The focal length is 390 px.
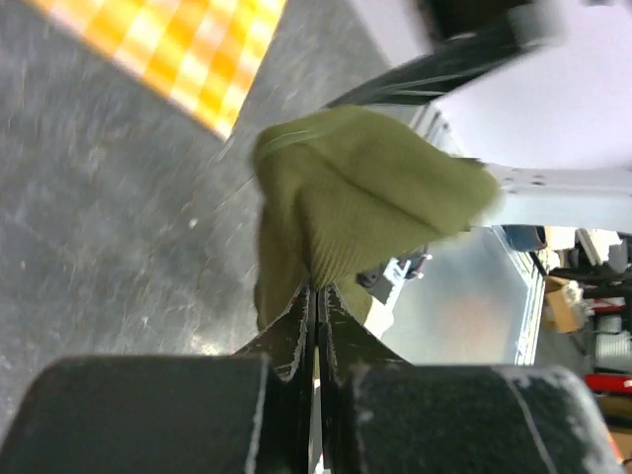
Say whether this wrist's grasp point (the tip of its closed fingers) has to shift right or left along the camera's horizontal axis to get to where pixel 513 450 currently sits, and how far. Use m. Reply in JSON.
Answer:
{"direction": "right", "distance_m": 0.016}

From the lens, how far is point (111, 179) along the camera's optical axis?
1.074 ft

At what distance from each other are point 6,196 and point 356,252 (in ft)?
0.91

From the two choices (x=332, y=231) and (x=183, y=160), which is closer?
(x=332, y=231)

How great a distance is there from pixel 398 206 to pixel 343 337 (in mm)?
79

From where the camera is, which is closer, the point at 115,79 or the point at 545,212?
the point at 115,79

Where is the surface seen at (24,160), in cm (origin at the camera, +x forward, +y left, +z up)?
(28.8, 22.4, 5.9)

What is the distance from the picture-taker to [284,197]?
153mm

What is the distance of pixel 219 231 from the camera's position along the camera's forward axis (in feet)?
1.28

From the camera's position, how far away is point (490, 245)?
80.1cm

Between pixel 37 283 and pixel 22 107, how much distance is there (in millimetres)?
136

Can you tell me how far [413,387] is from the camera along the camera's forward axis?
3.2cm

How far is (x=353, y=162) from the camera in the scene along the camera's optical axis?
153 millimetres

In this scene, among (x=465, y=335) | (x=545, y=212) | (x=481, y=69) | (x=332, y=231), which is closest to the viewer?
(x=332, y=231)

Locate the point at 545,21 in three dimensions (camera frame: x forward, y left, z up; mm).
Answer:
(187, -110, 107)

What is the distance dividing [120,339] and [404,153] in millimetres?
278

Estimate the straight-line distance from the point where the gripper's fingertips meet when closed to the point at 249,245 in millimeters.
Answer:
271

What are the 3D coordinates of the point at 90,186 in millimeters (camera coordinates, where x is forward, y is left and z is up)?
(315, 190, 43)

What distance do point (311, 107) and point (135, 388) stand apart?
0.51 metres

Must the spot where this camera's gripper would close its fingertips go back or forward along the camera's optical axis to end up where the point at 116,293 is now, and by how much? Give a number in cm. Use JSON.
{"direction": "forward", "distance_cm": 16.7}

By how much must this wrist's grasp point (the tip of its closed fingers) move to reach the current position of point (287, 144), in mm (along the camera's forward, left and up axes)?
(3, 12, 56)

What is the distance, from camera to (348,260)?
0.15 metres

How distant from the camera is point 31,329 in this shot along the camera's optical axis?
274mm

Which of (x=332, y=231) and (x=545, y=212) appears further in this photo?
(x=545, y=212)

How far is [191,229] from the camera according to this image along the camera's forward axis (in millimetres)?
369

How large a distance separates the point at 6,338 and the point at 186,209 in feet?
0.55

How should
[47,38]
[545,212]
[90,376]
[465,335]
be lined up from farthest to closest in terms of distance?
1. [465,335]
2. [545,212]
3. [47,38]
4. [90,376]
